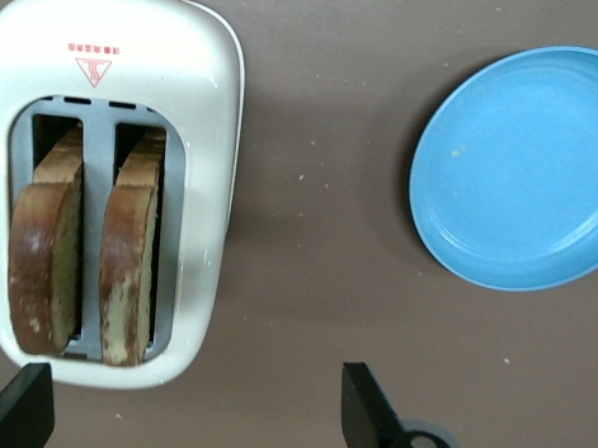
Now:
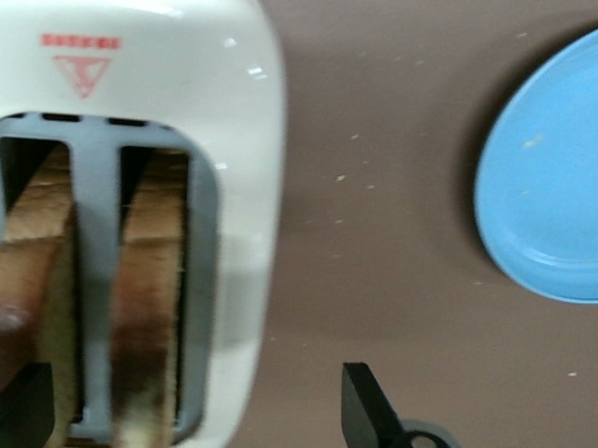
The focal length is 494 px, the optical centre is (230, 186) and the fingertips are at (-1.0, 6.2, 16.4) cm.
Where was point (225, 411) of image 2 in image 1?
[188, 334]
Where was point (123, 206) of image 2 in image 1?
[117, 167]
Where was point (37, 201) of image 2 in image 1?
[57, 159]
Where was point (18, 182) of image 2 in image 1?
[43, 150]
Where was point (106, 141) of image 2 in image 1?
[107, 118]
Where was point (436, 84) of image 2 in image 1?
[377, 101]
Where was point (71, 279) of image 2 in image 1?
[77, 219]
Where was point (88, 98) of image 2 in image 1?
[96, 87]
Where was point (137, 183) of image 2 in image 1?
[128, 153]
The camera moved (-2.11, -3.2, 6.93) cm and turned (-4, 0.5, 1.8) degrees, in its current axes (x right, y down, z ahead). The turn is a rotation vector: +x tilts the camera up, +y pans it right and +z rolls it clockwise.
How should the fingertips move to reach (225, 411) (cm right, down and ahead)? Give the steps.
In image 1: (188, 334)
Lens distortion: small
With the camera's turn undone = (188, 334) rotated by (4, -0.5, -1.8) degrees = (189, 299)
Shift in y = 299 − 411 = -112 px
Pixels from centre = 299 − 186 = 113 px
Depth = (focal length × move down − pixels from centre × move ahead) / shift = (494 × (-3.2) − 113 × 6.93) / (-112) = (-1580.8 − 783.09) / (-112) = -2363.89 / (-112) = 21.1 cm
Right of the camera = (x − centre x) × depth / focal length = (225 − 230) × 21.1 / 494 = -0.2 cm
Down from the camera = (y − centre y) × depth / focal length = (411 − 186) × 21.1 / 494 = 9.6 cm
Offset = (right, down, depth) − fingertips = (-0.2, 9.6, 21.1) − (-1.0, 6.2, 16.4) = (0.8, 3.4, 4.7) cm
Is that point where the fingertips would close? no
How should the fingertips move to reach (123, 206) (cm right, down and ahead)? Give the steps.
In image 1: (117, 167)
Lens distortion: small
With the camera's turn undone = (117, 167) rotated by (4, -0.5, -1.8) degrees = (111, 136)
Shift in y = 136 − 206 = -70 px
Pixels from centre = 136 − 186 = -50 px
Depth = (focal length × move down − pixels from centre × move ahead) / shift = (494 × (-3.2) − (-50) × 6.93) / (-70) = (-1580.8 − (-346.5)) / (-70) = -1234.3 / (-70) = 17.6 cm
Right of the camera = (x − centre x) × depth / focal length = (123 − 230) × 17.6 / 494 = -3.8 cm
Down from the camera = (y − centre y) × depth / focal length = (206 − 186) × 17.6 / 494 = 0.7 cm
Offset = (right, down, depth) − fingertips = (-3.8, 0.7, 17.6) − (-1.0, 6.2, 16.4) = (-2.8, -5.5, 1.2) cm
Is that point where the fingertips would close? no
